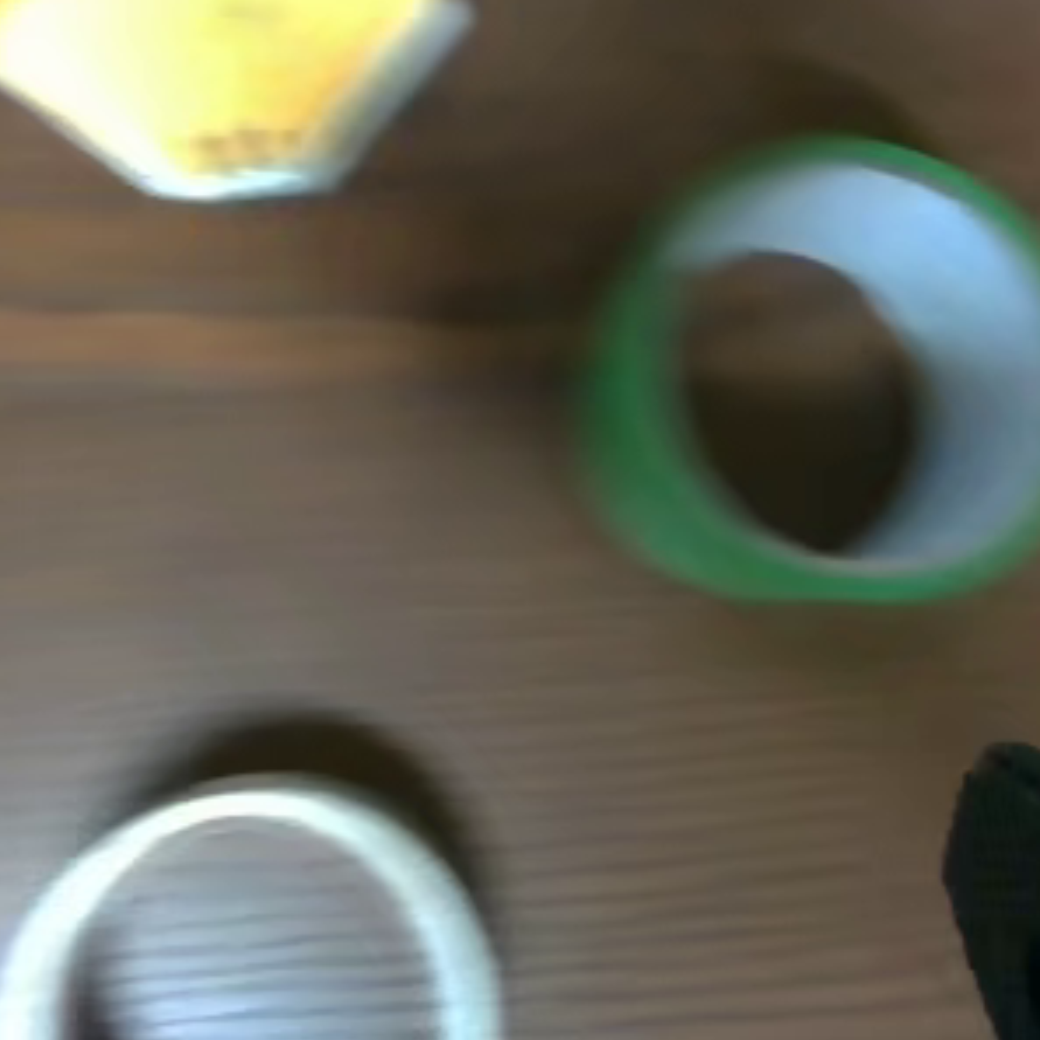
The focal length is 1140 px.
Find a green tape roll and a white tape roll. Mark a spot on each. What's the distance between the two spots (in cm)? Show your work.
Green tape roll: pixel (845, 201), depth ≈ 23.8 cm
White tape roll: pixel (309, 807), depth ≈ 23.7 cm
Offset across the image ≈ 16.9 cm
Depth offset = 23.8 − 23.7 = 0.1 cm
Straight-line distance = √(offset across the image² + depth offset²) = √(16.9² + 0.1²) = 16.9 cm
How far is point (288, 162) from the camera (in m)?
0.257
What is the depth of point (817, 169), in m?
0.227
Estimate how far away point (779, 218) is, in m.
0.248
